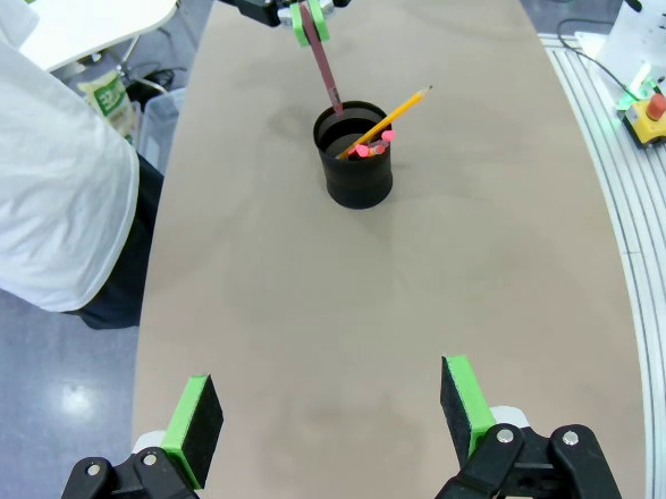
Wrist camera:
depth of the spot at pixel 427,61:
57.8 cm
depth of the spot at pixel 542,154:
49.1 cm
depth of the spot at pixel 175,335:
46.6 cm
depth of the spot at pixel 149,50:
217.7 cm
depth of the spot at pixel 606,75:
68.9 cm
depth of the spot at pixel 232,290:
47.8 cm
